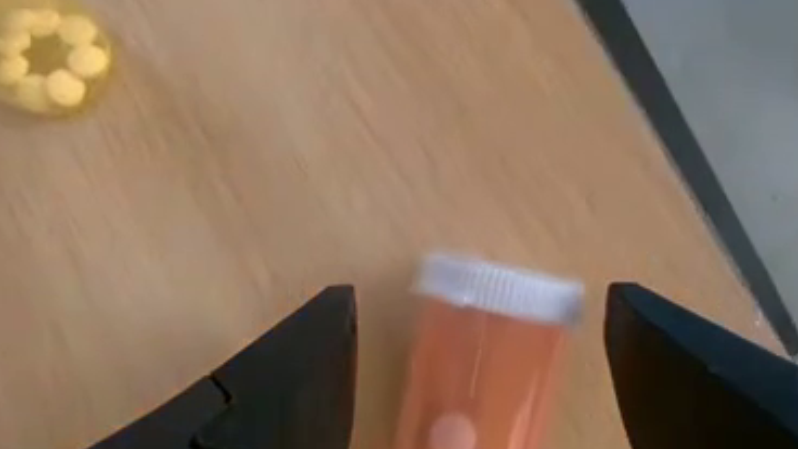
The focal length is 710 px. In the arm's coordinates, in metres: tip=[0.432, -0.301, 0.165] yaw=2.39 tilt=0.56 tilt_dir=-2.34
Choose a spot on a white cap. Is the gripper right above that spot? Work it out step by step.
White cap: pixel (467, 280)
Spot straight below the gripper: (491, 313)
Error right in the image ≈ -0.003 m
Error up in the image ≈ 0.005 m
Image right, in the arm's axes = (cos(yaw), sin(yaw)) = (cos(2.39), sin(2.39)) = (-0.731, 0.683)
Image up, in the arm's axes = (-sin(yaw), cos(yaw)) = (-0.683, -0.731)
Move = error right × image right + error up × image up = -0.003 × (-0.731, 0.683) + 0.005 × (-0.683, -0.731) = (-0.001, -0.006) m
Goal = tip + move = (0.432, -0.301) + (-0.001, -0.006) = (0.431, -0.307) m
Length of the move = √((-0.001)² + (-0.006)²) = 0.006 m
Lined up (within 0.02 m)? 0.006 < 0.02, so yes
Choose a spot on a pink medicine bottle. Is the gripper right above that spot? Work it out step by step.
Pink medicine bottle: pixel (502, 311)
Spot straight below the gripper: (491, 313)
Error right in the image ≈ 0.002 m
Error up in the image ≈ 0.001 m
Image right, in the arm's axes = (cos(yaw), sin(yaw)) = (cos(2.39), sin(2.39)) = (-0.731, 0.683)
Image up, in the arm's axes = (-sin(yaw), cos(yaw)) = (-0.683, -0.731)
Move = error right × image right + error up × image up = 0.002 × (-0.731, 0.683) + 0.001 × (-0.683, -0.731) = (-0.002, 0.001) m
Goal = tip + move = (0.432, -0.301) + (-0.002, 0.001) = (0.430, -0.300) m
Length of the move = √((-0.002)² + 0.001²) = 0.002 m
Lined up (within 0.02 m)? 0.002 < 0.02, so yes
